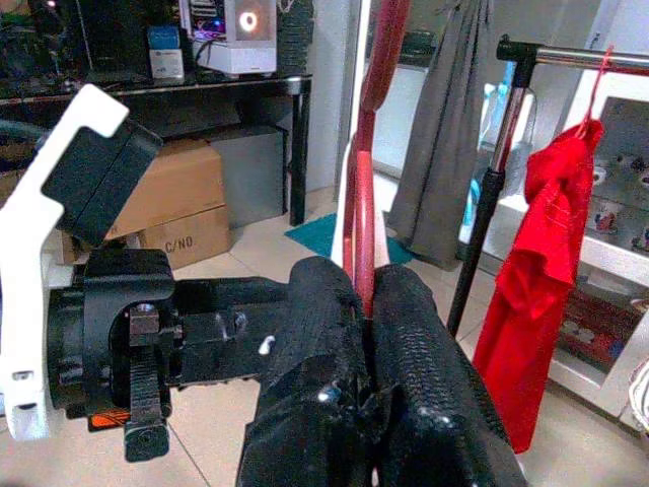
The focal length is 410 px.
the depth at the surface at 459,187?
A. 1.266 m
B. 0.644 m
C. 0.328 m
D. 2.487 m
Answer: A. 1.266 m
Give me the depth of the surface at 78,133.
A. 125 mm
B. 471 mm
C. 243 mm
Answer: A. 125 mm
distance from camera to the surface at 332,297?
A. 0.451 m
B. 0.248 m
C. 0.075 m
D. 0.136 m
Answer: C. 0.075 m
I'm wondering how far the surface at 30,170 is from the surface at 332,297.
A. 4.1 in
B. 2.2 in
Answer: A. 4.1 in
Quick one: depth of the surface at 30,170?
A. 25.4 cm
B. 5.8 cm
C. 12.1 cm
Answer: C. 12.1 cm
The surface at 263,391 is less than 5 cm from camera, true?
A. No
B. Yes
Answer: A. No
